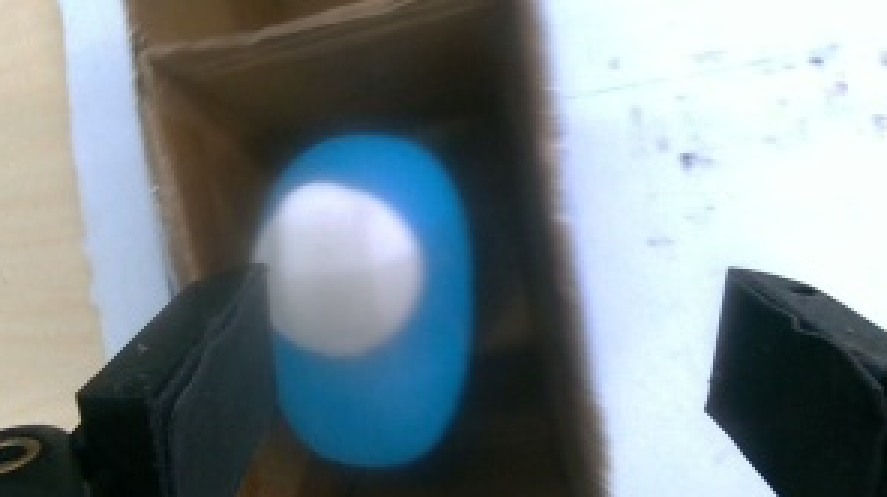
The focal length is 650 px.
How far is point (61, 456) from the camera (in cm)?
6.3
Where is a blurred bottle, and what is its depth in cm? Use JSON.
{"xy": [379, 363], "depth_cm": 13.2}
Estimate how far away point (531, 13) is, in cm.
15.5
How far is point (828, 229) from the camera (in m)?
0.304
